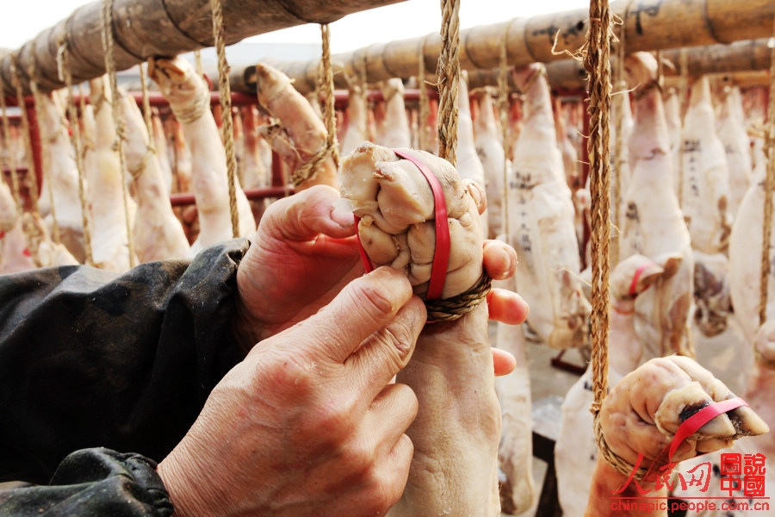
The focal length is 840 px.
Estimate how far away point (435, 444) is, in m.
0.641
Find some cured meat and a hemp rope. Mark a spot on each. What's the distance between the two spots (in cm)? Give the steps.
Cured meat: at (655, 218), depth ≈ 138.6 cm
Hemp rope: at (76, 141), depth ≈ 121.7 cm
Offset across the image ≈ 90.1 cm
Depth offset = 138.6 − 121.7 = 16.9 cm
Total distance = √(offset across the image² + depth offset²) = √(90.1² + 16.9²) = 91.7 cm
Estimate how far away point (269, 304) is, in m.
0.757
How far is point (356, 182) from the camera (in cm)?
57.9
